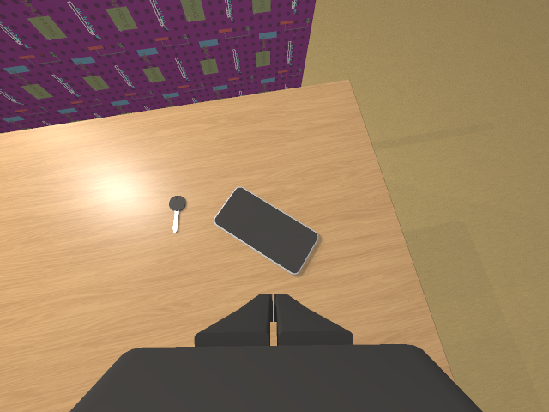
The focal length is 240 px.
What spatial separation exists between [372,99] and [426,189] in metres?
0.610

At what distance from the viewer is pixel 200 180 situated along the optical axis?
0.393 m

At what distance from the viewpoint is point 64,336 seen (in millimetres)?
328

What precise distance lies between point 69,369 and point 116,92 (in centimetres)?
67.9

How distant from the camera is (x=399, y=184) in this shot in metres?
1.320

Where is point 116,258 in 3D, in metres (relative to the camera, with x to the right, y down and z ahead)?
(-0.231, 0.077, 0.357)

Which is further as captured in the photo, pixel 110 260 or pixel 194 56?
pixel 194 56

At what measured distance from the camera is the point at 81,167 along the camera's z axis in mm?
394

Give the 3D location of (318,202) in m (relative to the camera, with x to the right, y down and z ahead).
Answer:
(0.070, -0.006, 0.388)

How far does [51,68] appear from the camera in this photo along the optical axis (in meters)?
0.590

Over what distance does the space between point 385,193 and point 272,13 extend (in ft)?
1.645

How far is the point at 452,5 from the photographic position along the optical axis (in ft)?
5.557

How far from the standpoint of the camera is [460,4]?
169.8cm

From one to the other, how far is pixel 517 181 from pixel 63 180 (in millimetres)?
1924

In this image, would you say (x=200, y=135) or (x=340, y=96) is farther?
(x=340, y=96)

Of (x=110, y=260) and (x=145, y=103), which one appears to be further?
(x=145, y=103)

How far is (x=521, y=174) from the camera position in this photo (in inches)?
53.27
